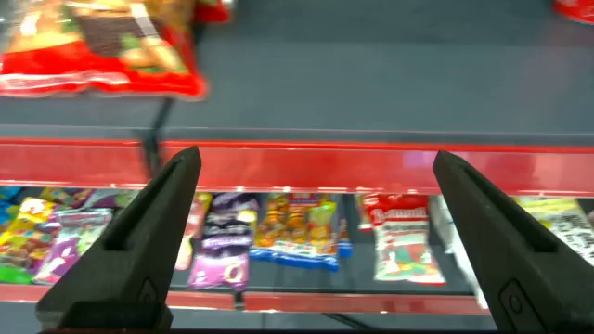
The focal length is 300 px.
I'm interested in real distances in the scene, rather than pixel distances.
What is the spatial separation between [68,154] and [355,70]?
0.661 ft

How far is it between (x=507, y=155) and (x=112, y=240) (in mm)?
205

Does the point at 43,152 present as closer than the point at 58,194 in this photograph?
Yes

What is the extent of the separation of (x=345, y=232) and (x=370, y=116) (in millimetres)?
329

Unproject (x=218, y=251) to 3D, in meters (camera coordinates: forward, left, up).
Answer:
(0.478, 0.120, -0.123)

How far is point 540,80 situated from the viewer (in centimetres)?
21.4

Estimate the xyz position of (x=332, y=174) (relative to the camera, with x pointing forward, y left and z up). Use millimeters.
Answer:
(193, -23, -1)

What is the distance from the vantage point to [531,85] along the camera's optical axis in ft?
0.691

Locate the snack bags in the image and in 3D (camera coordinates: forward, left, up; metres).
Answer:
(93, 56), at (0.204, 0.135, 0.078)

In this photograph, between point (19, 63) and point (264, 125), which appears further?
point (19, 63)

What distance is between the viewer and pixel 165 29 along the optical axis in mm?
205

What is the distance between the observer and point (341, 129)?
18.6 centimetres

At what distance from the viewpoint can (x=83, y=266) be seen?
73 millimetres

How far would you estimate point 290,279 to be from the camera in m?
0.456

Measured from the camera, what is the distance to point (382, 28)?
0.259m

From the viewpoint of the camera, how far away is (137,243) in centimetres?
8.1

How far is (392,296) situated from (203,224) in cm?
31.6

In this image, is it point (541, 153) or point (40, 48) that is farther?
point (40, 48)
